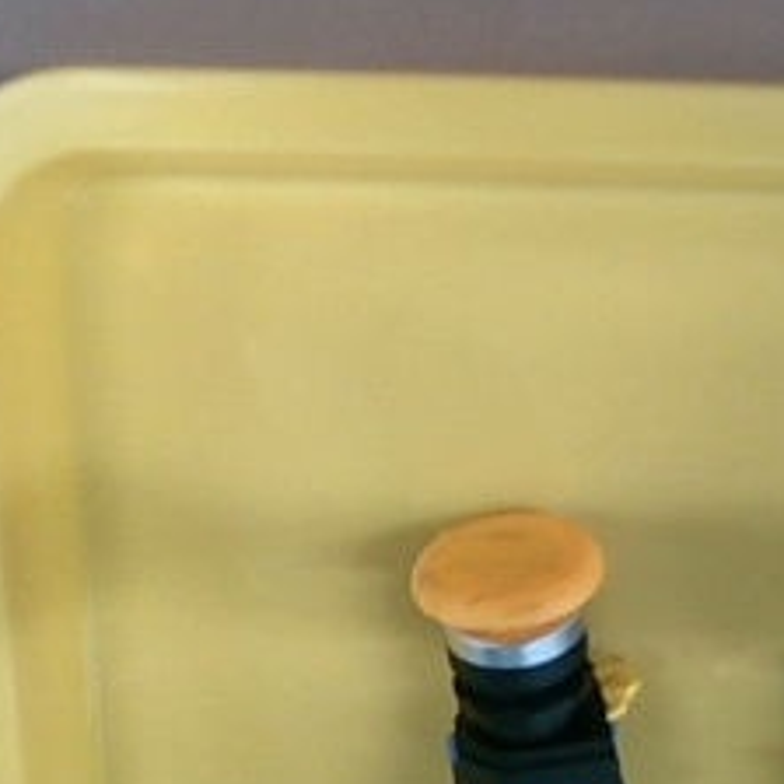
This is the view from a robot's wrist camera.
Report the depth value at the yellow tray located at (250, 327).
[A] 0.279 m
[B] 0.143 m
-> A
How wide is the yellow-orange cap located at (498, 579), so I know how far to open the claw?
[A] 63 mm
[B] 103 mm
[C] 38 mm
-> C
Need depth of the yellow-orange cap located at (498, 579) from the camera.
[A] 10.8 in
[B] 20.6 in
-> A
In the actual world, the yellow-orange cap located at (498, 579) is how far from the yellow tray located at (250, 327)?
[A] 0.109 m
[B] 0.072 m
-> B
